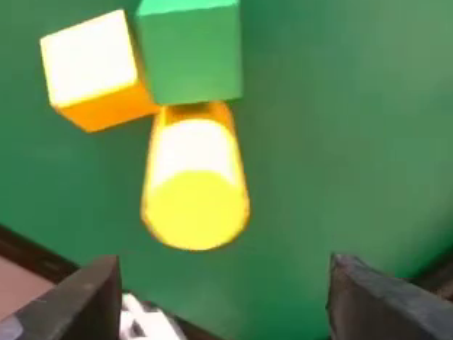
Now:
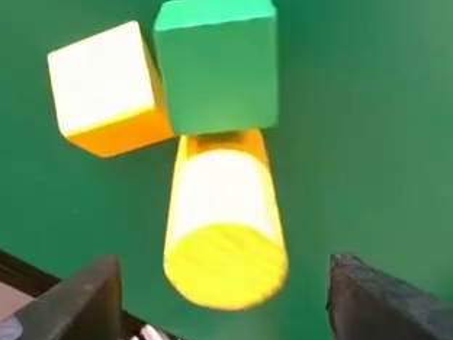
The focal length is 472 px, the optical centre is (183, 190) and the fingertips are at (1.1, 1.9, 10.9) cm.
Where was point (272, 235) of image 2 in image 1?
[237, 181]
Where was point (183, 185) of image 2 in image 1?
[161, 147]
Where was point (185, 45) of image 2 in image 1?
[163, 28]
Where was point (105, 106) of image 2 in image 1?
[93, 82]
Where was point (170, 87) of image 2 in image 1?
[151, 63]
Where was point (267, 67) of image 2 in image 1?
[232, 47]
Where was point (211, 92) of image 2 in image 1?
[185, 67]
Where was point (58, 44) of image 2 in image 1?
[51, 29]
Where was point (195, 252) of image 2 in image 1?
[170, 197]
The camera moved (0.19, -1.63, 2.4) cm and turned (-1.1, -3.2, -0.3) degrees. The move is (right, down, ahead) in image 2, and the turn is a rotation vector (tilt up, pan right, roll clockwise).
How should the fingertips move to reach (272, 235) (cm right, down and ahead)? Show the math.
In image 1: (237, 181)
Lens distortion: small
Corrected for the turn = (237, 181) rotated by (1.1, 3.2, 0.3) degrees = (264, 172)
Shift in y = 172 - 235 = -63 px
Pixels from centre = 172 - 190 = -18 px
Depth = (focal length * move down - pixels from centre * move ahead) / shift = (472 * (-1.63) - (-18) * 2.4) / (-63) = (-769.36 - (-43.2)) / (-63) = -726.16 / (-63) = 11.5 cm
Right of the camera = (x - centre x) * depth / focal length = (272 - 183) * 11.5 / 472 = 2.2 cm
Down from the camera = (y - centre y) * depth / focal length = (235 - 190) * 11.5 / 472 = 1.1 cm
Offset = (right, down, depth) - fingertips = (2.2, 1.1, 11.5) - (1.1, 1.9, 10.9) = (1.1, -0.8, 0.6) cm
Between the fingers? maybe
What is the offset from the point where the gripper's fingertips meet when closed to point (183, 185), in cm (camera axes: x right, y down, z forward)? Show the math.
In image 1: (161, 147)
Lens distortion: small
Corrected for the turn = (161, 147) rotated by (1.1, 3.2, 0.3) degrees = (188, 138)
Shift in y = 138 - 185 = -47 px
Pixels from centre = 138 - 190 = -52 px
Depth = (focal length * move down - pixels from centre * move ahead) / shift = (472 * (-1.63) - (-52) * 2.4) / (-47) = (-769.36 - (-124.8)) / (-47) = -644.56 / (-47) = 13.7 cm
Right of the camera = (x - centre x) * depth / focal length = (183 - 183) * 13.7 / 472 = 0.0 cm
Down from the camera = (y - centre y) * depth / focal length = (185 - 190) * 13.7 / 472 = -0.1 cm
Offset = (right, down, depth) - fingertips = (0.0, -0.1, 13.7) - (1.1, 1.9, 10.9) = (-1.1, -2.0, 2.8) cm
Between the fingers? no
